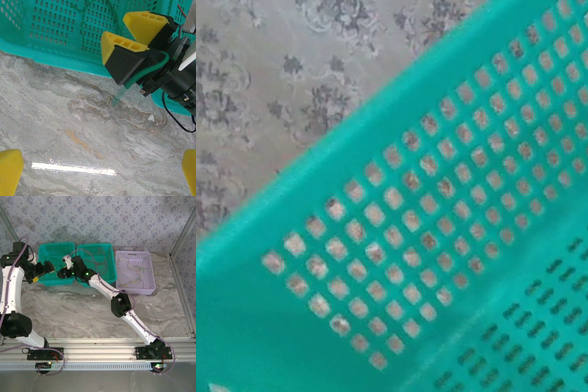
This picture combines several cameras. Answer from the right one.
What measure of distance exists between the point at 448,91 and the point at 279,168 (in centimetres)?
23.6

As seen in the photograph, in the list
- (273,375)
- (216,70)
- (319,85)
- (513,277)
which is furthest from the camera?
(319,85)

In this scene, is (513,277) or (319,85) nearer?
(513,277)

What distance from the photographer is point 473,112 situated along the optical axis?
9.74 inches

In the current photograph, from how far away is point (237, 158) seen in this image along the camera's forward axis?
431 mm

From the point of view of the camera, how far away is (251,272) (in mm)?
225

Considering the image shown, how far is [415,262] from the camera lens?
10.56 inches

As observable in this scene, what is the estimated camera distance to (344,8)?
415 millimetres

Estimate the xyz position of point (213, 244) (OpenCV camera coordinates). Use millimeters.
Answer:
(-68, 19, 224)

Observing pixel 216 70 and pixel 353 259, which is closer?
pixel 353 259

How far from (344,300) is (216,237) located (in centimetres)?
5.9

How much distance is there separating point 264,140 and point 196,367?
0.848 feet

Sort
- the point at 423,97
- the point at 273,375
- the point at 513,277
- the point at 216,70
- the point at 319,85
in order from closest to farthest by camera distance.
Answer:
the point at 273,375, the point at 423,97, the point at 513,277, the point at 216,70, the point at 319,85

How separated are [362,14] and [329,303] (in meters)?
0.25

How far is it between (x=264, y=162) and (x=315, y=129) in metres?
0.05

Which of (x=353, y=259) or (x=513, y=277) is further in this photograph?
(x=513, y=277)

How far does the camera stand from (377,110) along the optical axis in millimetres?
237

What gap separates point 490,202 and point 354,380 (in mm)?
104

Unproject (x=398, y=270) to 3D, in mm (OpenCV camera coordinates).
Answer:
(3, 35, 258)

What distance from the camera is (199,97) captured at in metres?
0.40

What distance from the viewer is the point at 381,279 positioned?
250mm

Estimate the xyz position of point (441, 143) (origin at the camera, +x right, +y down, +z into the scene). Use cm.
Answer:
(2.4, -2.5, 26.4)

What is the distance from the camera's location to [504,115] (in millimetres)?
253
